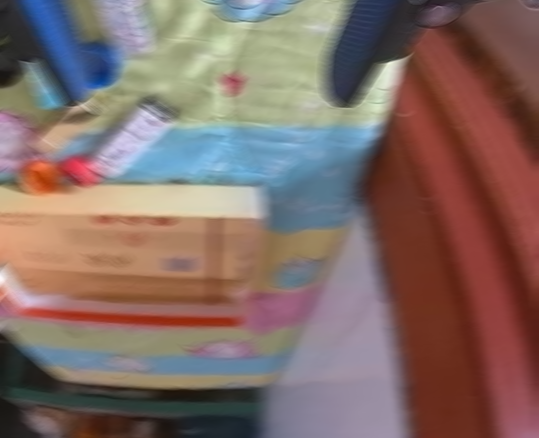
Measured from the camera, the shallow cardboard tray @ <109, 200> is 31.9 cm away.
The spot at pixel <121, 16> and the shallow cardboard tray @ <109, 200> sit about 16.2 cm from each other.
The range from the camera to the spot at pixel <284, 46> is 24.6 cm.
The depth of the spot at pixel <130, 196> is 32.5 cm.
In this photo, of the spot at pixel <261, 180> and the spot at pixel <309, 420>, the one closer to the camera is the spot at pixel <261, 180>.
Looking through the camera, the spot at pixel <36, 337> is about 62.8 cm away.
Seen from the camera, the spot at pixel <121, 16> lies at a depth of 20.1 cm.
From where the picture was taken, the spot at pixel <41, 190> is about 31.2 cm away.
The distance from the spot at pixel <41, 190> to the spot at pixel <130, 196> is 7.9 cm.
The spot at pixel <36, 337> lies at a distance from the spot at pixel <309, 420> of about 48.3 cm.
